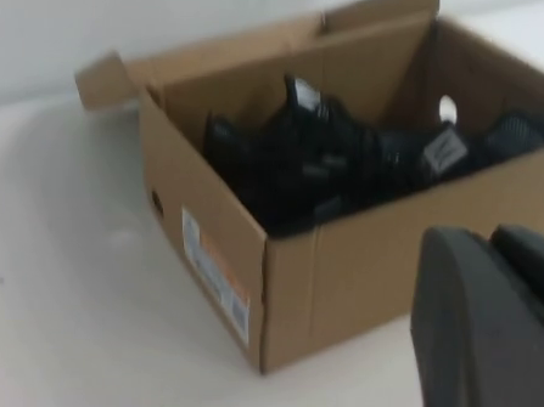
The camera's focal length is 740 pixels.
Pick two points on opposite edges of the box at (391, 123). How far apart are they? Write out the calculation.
Real size: about 34.3 cm
Endpoints: (162, 226), (526, 64)
Apparent size = sqrt((526 - 162)^2 + (226 - 64)^2) = 398 px
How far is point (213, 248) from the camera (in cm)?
54.2
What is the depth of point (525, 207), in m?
0.566
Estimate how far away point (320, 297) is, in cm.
50.7
